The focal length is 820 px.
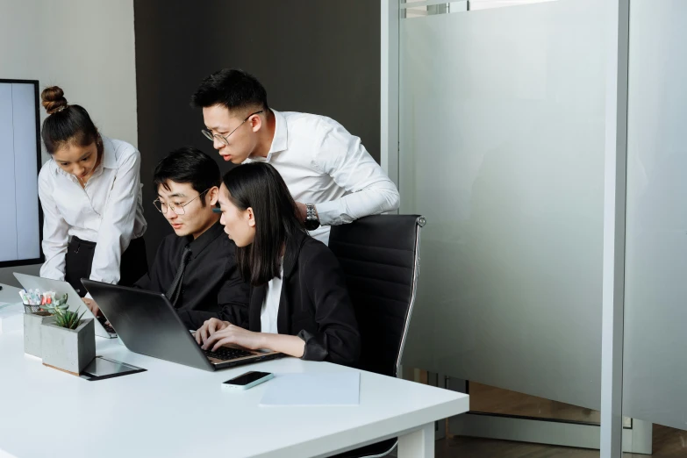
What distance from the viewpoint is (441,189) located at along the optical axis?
3.22 meters

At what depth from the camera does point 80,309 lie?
215cm

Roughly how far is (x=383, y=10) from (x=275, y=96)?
0.80 meters

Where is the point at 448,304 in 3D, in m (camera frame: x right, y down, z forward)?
(0.41, 0.30, 3.22)

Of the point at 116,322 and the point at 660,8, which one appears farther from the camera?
the point at 660,8

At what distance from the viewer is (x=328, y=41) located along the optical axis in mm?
3596

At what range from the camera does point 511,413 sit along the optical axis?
3281 millimetres

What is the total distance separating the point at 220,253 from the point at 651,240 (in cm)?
139

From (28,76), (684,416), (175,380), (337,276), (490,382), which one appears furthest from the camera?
(28,76)

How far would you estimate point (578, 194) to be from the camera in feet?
9.05

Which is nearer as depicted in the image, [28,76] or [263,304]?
[263,304]

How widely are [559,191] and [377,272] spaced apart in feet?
2.85

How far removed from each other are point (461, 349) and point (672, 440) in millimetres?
856

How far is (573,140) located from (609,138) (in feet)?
0.54

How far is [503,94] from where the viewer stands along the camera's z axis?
2969 millimetres

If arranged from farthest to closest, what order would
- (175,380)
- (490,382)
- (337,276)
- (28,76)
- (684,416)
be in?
(28,76) → (490,382) → (684,416) → (337,276) → (175,380)

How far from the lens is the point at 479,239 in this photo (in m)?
3.09

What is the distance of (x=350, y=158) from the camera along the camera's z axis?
265 centimetres

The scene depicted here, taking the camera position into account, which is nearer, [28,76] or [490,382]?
[490,382]

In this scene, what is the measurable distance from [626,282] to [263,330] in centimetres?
119

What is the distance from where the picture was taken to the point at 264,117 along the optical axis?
8.68 feet

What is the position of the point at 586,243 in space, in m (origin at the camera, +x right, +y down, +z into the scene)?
(0.82, 0.05, 2.75)

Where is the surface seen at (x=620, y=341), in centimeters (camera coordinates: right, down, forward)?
(91, 37, 268)
